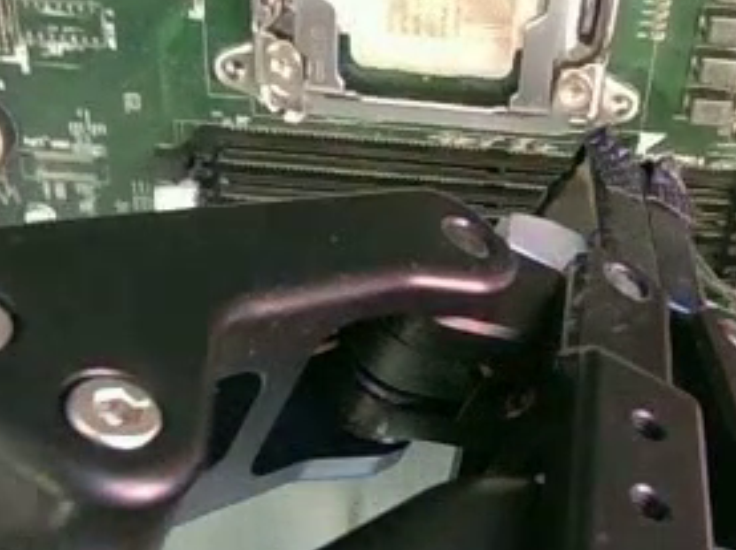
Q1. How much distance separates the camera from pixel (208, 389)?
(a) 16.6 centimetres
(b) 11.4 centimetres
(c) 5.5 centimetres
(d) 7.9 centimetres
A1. (d) 7.9 centimetres

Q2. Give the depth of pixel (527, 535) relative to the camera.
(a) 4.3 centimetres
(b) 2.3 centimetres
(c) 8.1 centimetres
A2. (c) 8.1 centimetres

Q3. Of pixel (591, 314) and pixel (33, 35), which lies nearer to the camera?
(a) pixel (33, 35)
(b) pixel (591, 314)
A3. (b) pixel (591, 314)

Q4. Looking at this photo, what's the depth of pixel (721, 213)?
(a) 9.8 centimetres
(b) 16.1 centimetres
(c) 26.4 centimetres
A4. (c) 26.4 centimetres

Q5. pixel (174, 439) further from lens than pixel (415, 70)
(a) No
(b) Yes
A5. (a) No

